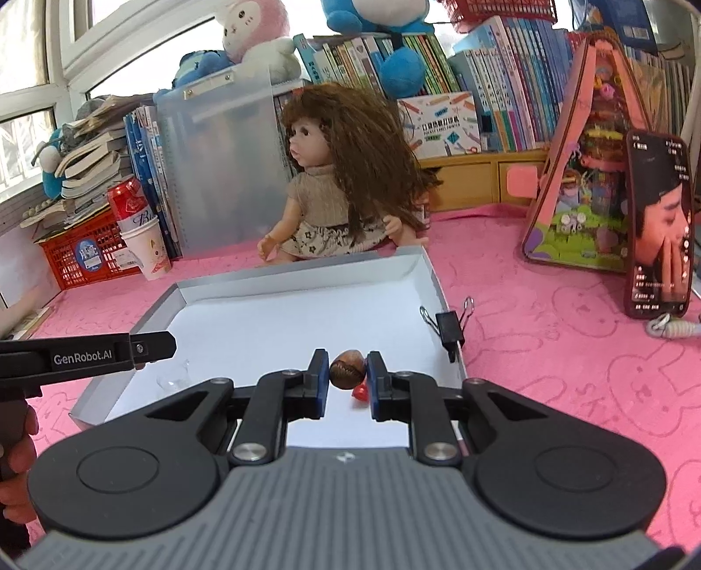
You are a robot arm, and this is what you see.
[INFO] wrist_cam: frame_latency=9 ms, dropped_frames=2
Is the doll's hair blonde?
No, it's brown.
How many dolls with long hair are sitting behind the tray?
There is one long-haired doll.
Can you tell me whether the pink toy house at (582, 175) or the black binder clip at (448, 327) is closer to the camera?
The black binder clip.
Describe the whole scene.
A gripper holds a small brown object above a shallow white tray with grey sides, set on a pink patterned surface. A long-haired doll sits behind the tray, with books and plush toys beyond it. A triangular toy and a phone stand on the right, and part of another gripper labelled GenRobot.AI shows on the left.
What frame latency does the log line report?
The log line reports a frame latency of 9 ms.
What's the depth of the spot at pixel (73, 232) in this frame? (Unit: cm)
53.7 centimeters.
Tell me the distance between the camera and the brown nut at (348, 369). (Unit: cm)
13.1 centimeters.
